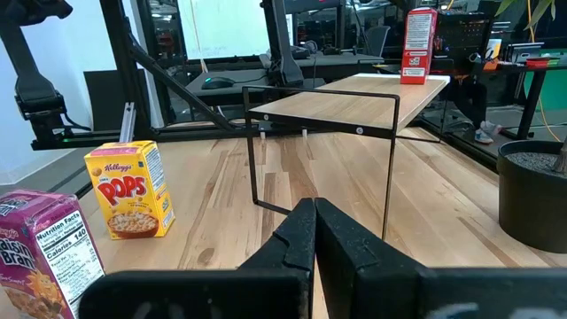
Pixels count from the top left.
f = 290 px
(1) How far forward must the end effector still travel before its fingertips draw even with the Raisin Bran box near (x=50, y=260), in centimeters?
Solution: 9.0 cm
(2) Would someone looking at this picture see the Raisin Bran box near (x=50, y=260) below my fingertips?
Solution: yes
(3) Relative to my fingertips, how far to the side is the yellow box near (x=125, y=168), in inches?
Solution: 8.1 in left
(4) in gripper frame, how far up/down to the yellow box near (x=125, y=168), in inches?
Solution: 2.9 in down
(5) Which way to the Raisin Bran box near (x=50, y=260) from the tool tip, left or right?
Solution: left
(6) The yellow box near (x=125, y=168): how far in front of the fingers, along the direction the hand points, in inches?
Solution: 8.7 in
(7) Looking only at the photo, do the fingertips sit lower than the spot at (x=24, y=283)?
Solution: no
